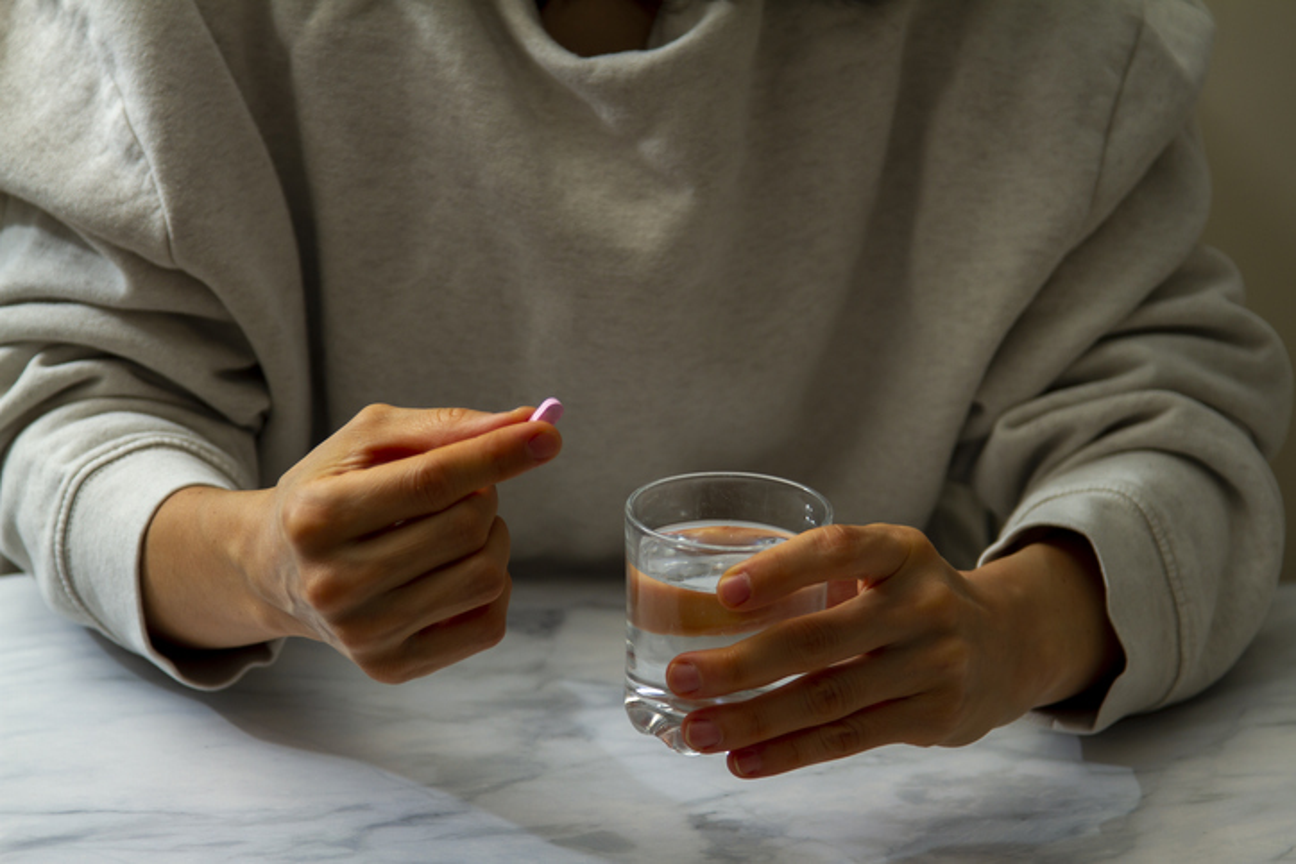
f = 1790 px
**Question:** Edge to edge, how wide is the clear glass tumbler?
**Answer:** 67 mm

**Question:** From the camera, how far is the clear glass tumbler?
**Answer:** 565 mm

